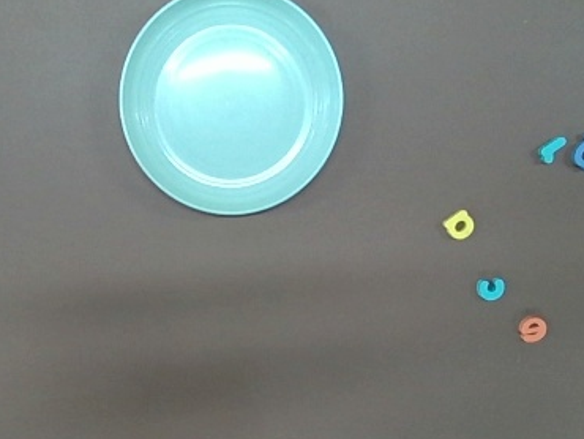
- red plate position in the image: not in the image
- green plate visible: yes
